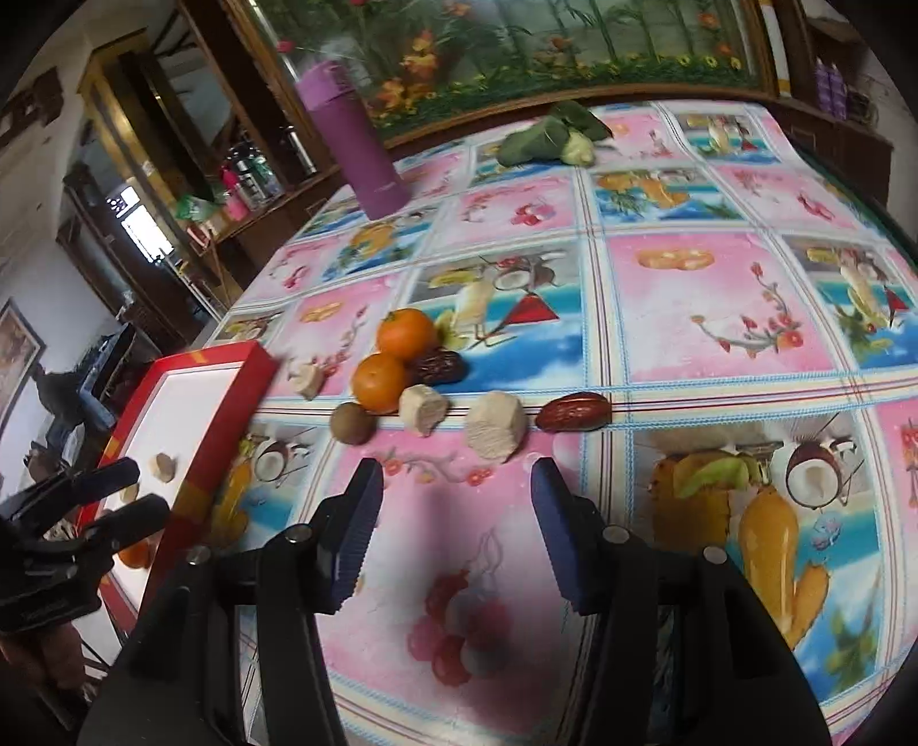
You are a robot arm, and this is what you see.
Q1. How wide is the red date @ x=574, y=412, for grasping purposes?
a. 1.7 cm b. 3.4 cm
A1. a

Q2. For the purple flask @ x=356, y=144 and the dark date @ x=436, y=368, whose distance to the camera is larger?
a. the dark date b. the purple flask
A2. b

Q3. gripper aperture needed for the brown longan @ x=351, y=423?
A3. 2.5 cm

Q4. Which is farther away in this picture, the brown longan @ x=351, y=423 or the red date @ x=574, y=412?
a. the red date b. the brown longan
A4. b

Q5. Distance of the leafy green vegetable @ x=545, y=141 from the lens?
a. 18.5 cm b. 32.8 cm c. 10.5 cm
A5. b

